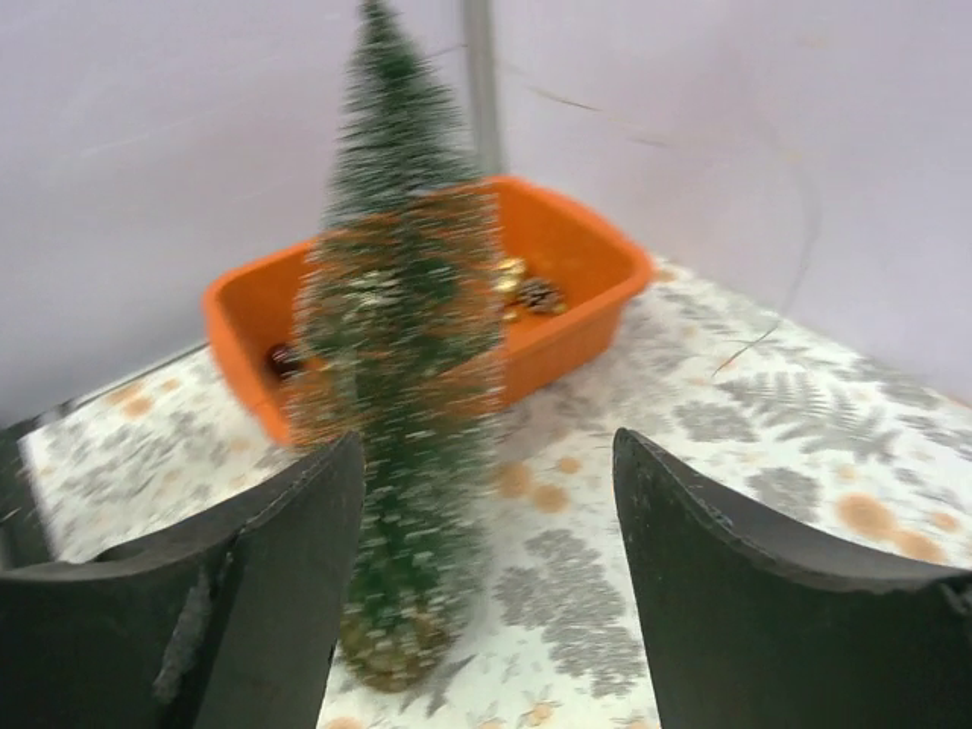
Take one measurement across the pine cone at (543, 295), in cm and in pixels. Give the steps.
Physical size ≈ 4.9 cm
Endpoints: (517, 295), (561, 295)
Size in pixels = 561 − 517 = 44 px
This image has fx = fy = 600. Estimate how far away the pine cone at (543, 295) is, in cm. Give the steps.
Depth = focal length × physical size / size in pixels = 600 × 4.9 / 44 = 66.8 cm
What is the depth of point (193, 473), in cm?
55.2
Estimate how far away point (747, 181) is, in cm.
60.4
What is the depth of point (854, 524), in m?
0.47
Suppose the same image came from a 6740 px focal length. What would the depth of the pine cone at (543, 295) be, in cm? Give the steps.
Depth = focal length × physical size / size in pixels = 6740 × 4.9 / 44 = 750.6 cm
